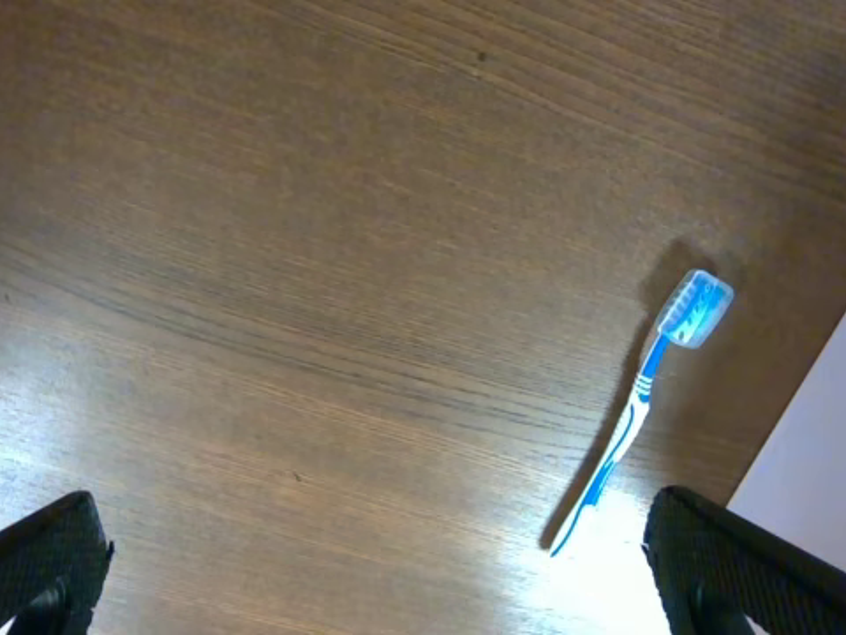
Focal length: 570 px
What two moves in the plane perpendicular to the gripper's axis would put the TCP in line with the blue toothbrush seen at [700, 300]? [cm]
15.5 cm right / 4.1 cm down.
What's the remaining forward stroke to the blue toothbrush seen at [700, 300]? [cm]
Around 18.1 cm.
